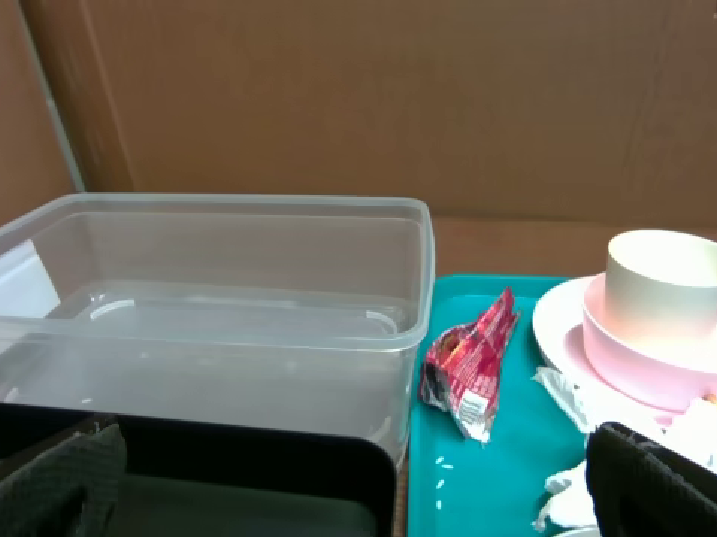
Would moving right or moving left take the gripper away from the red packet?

left

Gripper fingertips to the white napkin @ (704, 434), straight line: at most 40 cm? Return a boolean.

true

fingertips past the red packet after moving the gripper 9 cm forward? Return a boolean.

false

